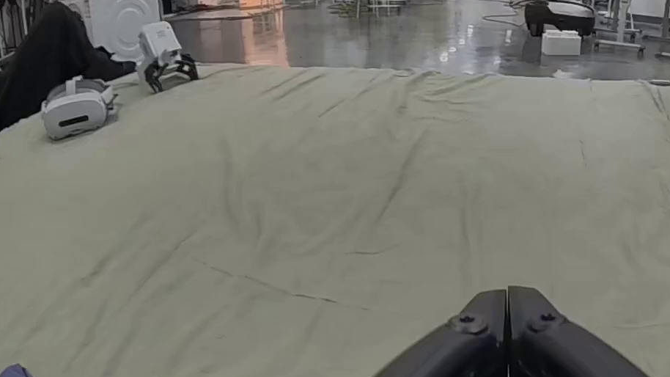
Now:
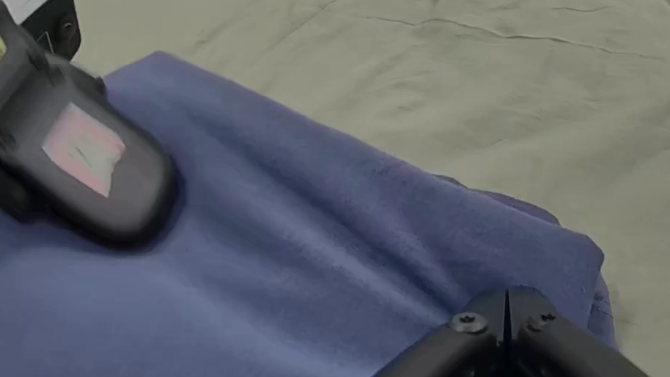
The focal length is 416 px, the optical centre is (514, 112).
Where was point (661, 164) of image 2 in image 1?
out of view
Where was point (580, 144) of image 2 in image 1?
out of view
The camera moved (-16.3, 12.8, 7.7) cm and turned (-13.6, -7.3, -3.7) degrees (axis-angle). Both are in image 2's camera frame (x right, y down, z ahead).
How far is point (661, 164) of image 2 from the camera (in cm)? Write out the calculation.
In image 1: out of view, so can't triangulate
Depth: about 19.7 cm
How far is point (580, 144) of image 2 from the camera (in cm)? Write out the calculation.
In image 1: out of view, so can't triangulate
Depth: about 20.6 cm
